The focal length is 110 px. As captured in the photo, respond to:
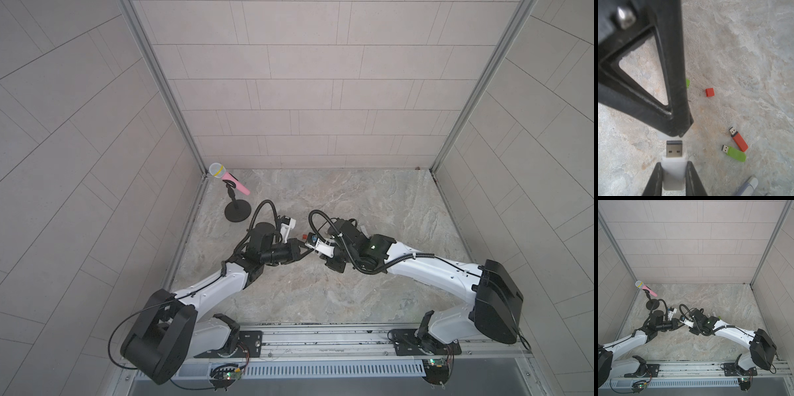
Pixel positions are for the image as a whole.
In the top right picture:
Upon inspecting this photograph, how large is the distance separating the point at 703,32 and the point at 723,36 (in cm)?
5.4

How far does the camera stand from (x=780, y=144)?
1.011ft

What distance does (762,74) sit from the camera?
1.100 feet

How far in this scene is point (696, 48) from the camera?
0.281 metres

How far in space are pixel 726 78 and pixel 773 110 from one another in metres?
0.142

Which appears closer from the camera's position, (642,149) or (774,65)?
(642,149)

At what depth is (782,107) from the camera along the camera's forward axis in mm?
335

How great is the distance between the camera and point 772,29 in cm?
38.0

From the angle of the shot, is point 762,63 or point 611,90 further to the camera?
point 762,63

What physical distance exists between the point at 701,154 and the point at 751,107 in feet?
0.536

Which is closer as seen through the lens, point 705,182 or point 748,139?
point 705,182

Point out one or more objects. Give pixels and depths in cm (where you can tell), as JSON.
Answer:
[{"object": "white usb drive", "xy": [674, 176], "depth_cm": 8.2}, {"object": "cover", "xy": [662, 136]}]

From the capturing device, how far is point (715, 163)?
237mm

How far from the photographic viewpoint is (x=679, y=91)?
6.0cm

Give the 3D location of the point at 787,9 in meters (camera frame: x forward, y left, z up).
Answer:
(0.420, -0.273, 0.253)

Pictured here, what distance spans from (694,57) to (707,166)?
229mm

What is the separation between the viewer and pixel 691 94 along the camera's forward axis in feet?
0.822

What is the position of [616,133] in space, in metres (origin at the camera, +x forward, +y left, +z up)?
(0.177, 0.148, -0.061)
